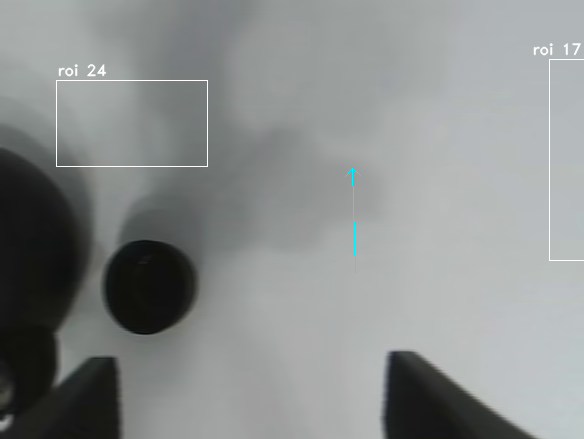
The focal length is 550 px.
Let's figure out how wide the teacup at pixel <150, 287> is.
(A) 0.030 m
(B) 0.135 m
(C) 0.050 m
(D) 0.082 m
C
